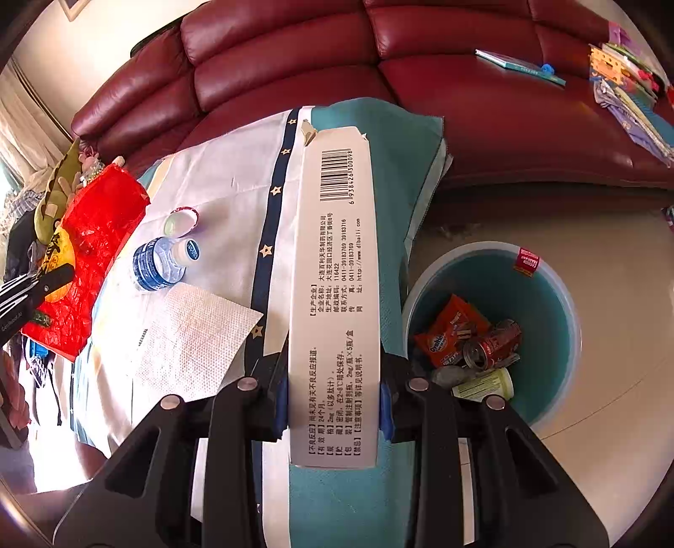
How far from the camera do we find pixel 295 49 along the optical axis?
2.145 ft

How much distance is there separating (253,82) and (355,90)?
1.409ft

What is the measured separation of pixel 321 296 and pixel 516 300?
0.348 meters

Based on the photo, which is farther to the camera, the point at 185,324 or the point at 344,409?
the point at 185,324

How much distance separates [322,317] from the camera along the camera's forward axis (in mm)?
91

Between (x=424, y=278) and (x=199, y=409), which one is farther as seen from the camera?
(x=424, y=278)

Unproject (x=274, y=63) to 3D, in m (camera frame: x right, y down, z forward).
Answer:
(-0.208, -0.737, 0.684)

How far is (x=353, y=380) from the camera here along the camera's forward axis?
83mm

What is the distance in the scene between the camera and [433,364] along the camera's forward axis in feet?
1.189

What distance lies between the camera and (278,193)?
1.046 ft

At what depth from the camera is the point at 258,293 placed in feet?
0.847

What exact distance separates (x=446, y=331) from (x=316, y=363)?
1.078 ft

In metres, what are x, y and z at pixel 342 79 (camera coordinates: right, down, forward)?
(0.027, -0.582, 0.629)

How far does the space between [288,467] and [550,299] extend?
348mm

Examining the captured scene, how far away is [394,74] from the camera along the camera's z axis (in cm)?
58.7

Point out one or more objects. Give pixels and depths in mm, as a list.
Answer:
- can [493,346]: 306 mm
- orange packet [447,333]: 356 mm
- bin [548,270]: 236 mm
- long white carton [337,295]: 93 mm

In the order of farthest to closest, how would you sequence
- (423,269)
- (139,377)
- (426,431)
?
1. (423,269)
2. (139,377)
3. (426,431)

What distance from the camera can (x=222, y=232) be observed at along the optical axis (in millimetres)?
317
